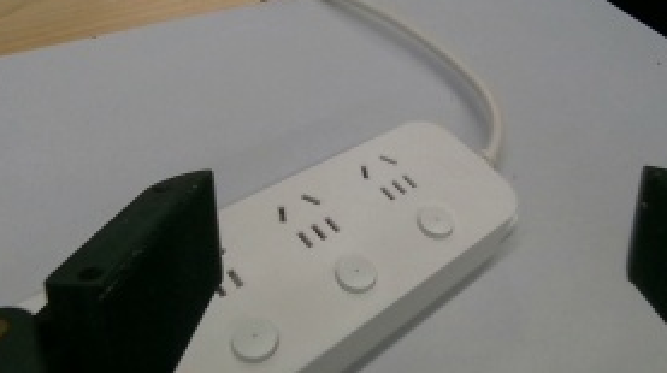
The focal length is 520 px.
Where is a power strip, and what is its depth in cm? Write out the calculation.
Pixel: (359, 237)
Edges: (235, 206), (355, 363)
Size in the image = sqrt((355 - 235)^2 + (363 - 206)^2) = 198 px
Physical size ≈ 7.2 cm
Depth = focal length * physical size / size in the image = 520 * 7.2 / 198 = 18.9 cm
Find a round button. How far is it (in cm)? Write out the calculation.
Pixel: (256, 335)
Edges: (232, 341), (278, 341)
Size in the image = 278 - 232 = 46 px
Physical size ≈ 1.4 cm
Depth = focal length * physical size / size in the image = 520 * 1.4 / 46 = 15.8 cm
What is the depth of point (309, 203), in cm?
20.4
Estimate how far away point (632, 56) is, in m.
0.397
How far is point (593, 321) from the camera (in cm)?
22.8
